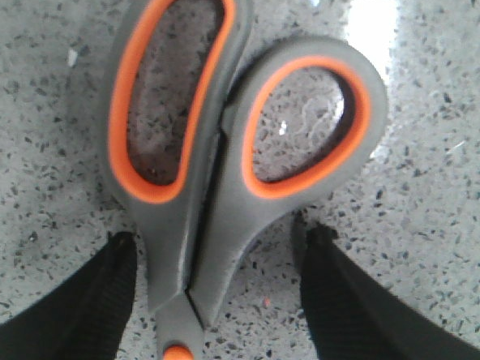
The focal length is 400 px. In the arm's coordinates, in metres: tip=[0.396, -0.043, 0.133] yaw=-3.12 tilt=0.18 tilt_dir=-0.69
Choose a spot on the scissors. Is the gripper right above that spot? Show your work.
Scissors: pixel (199, 221)
Spot straight below the gripper: (223, 248)
Error right in the image ≈ -0.008 m
Error up in the image ≈ 0.008 m
Image right, in the arm's axes = (cos(yaw), sin(yaw)) = (cos(-3.12), sin(-3.12)) = (-1.000, -0.022)
Image up, in the arm's axes = (-sin(yaw), cos(yaw)) = (0.022, -1.000)
Move = error right × image right + error up × image up = -0.008 × (-1.000, -0.022) + 0.008 × (0.022, -1.000) = (0.008, -0.008) m
Target = tip + move = (0.396, -0.043) + (0.008, -0.008) = (0.404, -0.051) m
Distance to move = √(0.008² + (-0.008)²) = 0.011 m
Lined up (within 0.02 m)? 0.011 < 0.02, so yes
